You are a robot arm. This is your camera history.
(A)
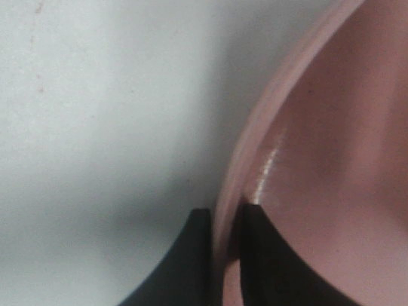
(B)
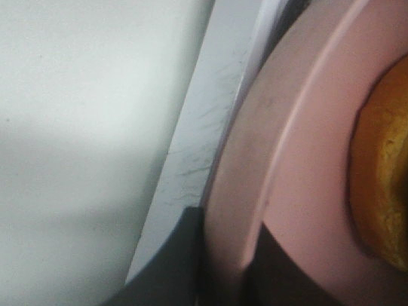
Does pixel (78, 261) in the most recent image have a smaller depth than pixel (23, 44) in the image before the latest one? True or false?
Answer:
False
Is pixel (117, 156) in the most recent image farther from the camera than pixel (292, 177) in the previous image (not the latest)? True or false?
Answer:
True
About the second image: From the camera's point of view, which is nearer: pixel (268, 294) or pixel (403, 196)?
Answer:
pixel (268, 294)
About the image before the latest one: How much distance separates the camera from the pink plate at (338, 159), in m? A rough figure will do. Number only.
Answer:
0.12
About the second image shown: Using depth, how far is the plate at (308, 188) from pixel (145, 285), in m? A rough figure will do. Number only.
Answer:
0.08
